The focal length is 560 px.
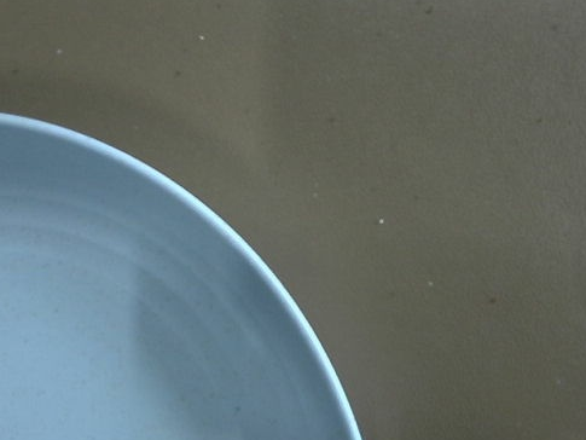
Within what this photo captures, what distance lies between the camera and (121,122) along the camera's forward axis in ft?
0.55

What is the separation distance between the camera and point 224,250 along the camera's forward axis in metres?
0.14

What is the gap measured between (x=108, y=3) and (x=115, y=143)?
0.04m

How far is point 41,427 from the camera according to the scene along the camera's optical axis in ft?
0.56

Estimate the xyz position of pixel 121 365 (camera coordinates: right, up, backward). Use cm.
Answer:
(-5.0, -4.3, -16.6)

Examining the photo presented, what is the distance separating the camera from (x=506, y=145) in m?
0.15

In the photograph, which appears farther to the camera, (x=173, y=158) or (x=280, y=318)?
(x=173, y=158)

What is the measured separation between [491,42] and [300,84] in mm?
54

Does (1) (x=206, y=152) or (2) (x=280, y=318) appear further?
(1) (x=206, y=152)

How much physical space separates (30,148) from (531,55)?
0.451 feet

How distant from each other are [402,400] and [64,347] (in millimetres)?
101

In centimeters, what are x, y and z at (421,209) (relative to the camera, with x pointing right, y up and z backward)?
(3.6, 0.3, -15.7)

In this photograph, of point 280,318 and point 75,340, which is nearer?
point 280,318

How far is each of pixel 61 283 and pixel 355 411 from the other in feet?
0.31

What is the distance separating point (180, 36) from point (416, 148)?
77 millimetres

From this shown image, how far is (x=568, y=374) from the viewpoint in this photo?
154 millimetres

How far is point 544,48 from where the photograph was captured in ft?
0.50

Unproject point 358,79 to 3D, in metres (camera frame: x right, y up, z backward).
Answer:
(0.019, 0.040, -0.158)

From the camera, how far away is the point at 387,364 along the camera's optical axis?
0.527 ft

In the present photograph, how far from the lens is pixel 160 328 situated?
0.16m

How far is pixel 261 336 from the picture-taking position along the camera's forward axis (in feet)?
0.49
